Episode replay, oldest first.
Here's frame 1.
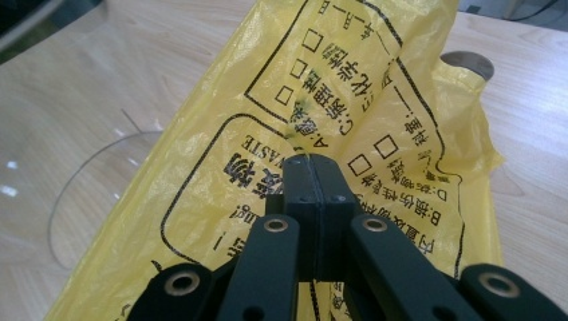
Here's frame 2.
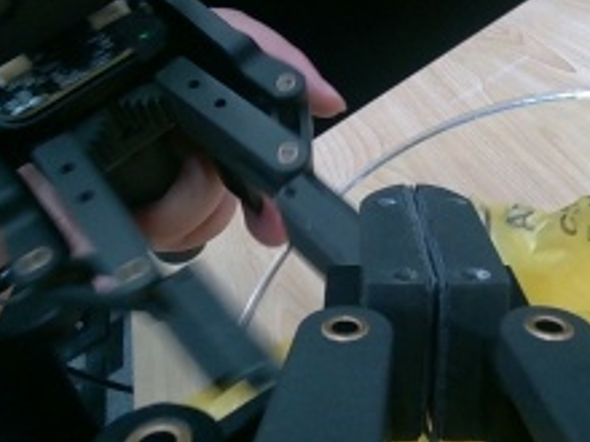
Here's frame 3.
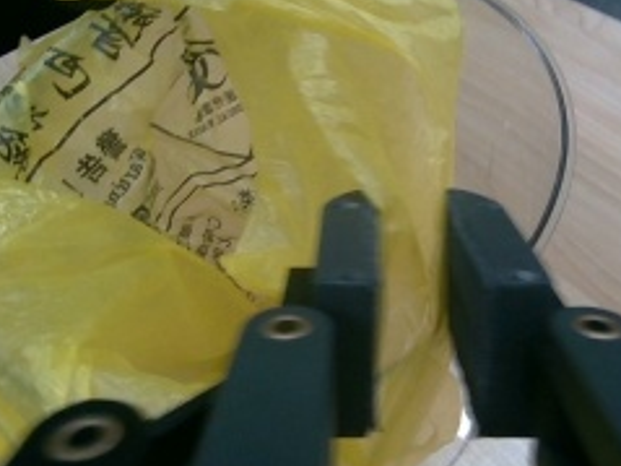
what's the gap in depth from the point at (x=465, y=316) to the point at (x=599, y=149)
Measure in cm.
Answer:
23.2 cm.
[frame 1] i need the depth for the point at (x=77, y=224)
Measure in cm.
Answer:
24.2 cm.
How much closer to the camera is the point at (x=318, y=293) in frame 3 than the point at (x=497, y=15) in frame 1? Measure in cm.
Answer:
119.9 cm.
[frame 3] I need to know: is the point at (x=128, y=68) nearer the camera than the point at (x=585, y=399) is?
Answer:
No.
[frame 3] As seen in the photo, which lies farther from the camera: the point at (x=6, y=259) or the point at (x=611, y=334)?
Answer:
The point at (x=6, y=259).
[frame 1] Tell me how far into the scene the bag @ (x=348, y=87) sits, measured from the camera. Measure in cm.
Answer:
12.3 cm.
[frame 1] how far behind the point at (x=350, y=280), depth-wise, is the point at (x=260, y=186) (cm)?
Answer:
4.3 cm.
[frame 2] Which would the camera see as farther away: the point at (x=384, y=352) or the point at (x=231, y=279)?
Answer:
The point at (x=231, y=279).
